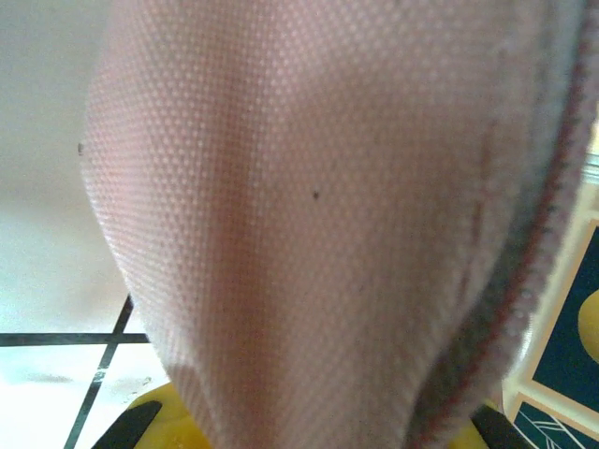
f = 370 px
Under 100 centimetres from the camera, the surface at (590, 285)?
Yep.
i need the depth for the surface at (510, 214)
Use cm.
Maybe 6.3 centimetres.
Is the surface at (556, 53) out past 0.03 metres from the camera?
Yep.
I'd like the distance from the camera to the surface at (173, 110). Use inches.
Looks like 2.9 inches.
